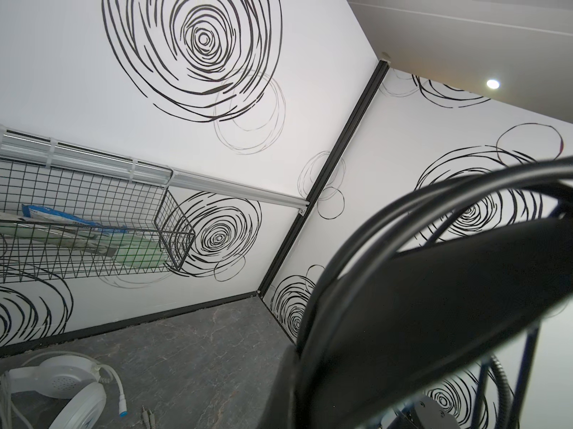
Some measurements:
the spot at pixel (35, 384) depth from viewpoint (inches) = 18.2
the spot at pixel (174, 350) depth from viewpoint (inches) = 26.2
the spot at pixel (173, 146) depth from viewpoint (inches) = 21.2
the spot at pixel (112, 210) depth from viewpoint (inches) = 20.0
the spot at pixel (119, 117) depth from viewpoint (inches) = 17.9
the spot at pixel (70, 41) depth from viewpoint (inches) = 14.8
